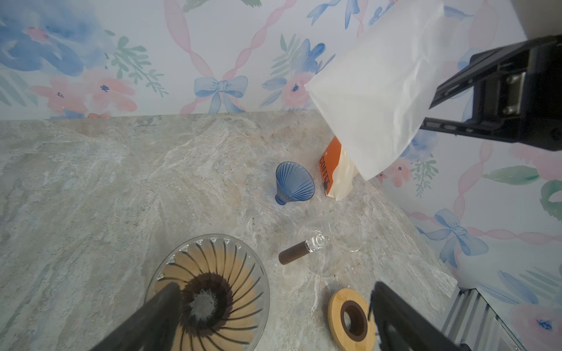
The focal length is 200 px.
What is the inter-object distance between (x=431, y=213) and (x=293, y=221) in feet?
1.658

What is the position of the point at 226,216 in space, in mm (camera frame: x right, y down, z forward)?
(-104, 72, 403)

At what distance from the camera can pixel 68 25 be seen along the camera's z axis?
0.300m

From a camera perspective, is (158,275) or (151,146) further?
(151,146)

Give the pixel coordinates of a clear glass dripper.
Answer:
(209, 292)

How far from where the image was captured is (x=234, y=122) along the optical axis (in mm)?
566

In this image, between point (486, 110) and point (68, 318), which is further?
point (68, 318)

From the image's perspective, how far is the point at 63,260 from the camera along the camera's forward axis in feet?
0.896

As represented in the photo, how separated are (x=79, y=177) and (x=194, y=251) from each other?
292 mm

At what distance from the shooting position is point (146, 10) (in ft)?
1.092

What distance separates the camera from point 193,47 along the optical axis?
411mm

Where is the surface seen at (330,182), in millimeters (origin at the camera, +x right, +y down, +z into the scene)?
(147, 8, 535)

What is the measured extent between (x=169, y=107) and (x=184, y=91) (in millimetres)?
55

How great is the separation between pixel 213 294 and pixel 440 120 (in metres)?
0.292

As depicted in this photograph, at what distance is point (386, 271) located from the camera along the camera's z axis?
493 millimetres

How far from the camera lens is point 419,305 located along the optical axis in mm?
475

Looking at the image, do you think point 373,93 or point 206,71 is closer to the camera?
point 373,93

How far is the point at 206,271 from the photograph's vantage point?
22.8cm
